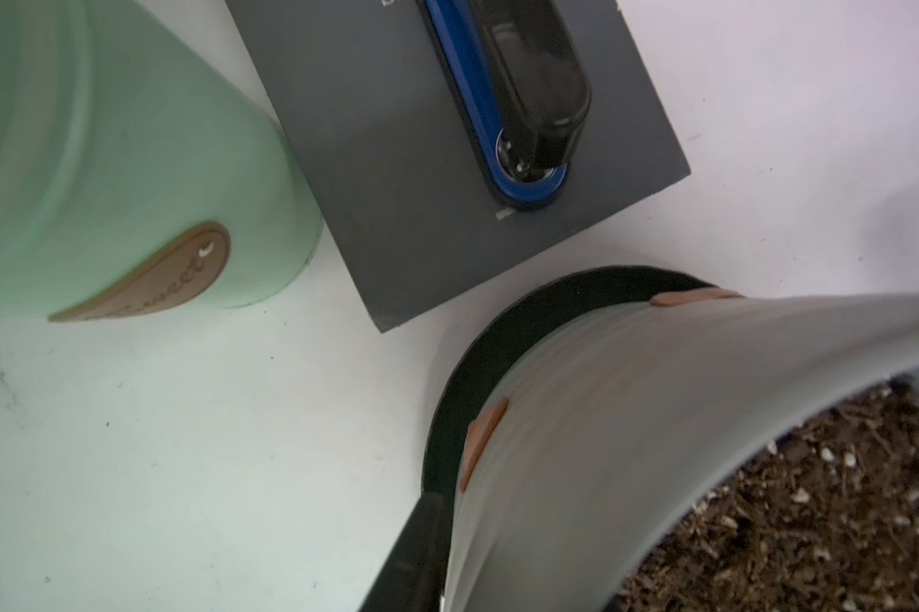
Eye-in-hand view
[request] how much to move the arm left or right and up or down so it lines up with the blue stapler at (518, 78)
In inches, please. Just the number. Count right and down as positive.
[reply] [+0.4, -3.6]
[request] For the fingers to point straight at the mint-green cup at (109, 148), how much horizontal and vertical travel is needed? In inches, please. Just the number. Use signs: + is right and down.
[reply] [-3.5, -3.0]
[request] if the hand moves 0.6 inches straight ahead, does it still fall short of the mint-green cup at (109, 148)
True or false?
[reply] True.
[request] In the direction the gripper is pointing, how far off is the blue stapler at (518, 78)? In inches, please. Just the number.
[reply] 3.3
